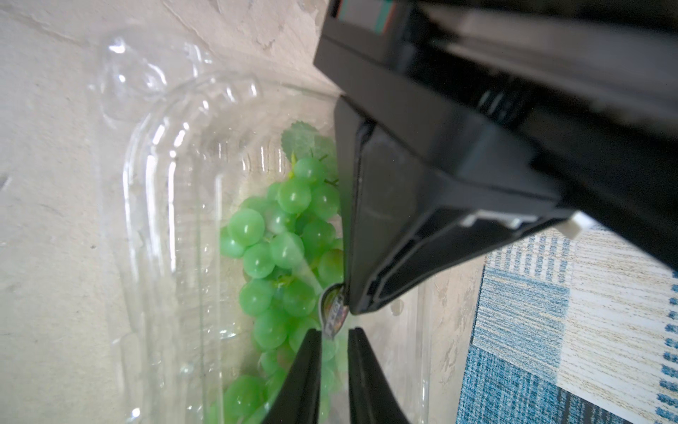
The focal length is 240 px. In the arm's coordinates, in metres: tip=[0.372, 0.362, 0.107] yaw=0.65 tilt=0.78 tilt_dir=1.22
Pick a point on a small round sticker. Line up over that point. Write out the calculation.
Small round sticker: pixel (334, 311)
Going straight down, the gripper lands at: (271, 294)
Error right in the image ≈ 0.005 m
Error up in the image ≈ 0.009 m (measured parallel to the ground, though from here the point appears below the landing spot)
Image right, in the arm's axes = (cos(yaw), sin(yaw)) = (cos(0.65), sin(0.65)) = (0.796, 0.605)
Image up, in the arm's axes = (-sin(yaw), cos(yaw)) = (-0.605, 0.796)
Move = error right * image right + error up * image up = 0.005 * (0.796, 0.605) + 0.009 * (-0.605, 0.796) = (-0.001, 0.010) m
Goal = tip + move = (0.372, 0.362) + (-0.001, 0.010) = (0.371, 0.372) m
Length of the move = sqrt((-0.001)^2 + 0.010^2) = 0.010 m
Lined up before moving (within 0.02 m)? 0.010 < 0.02, so yes
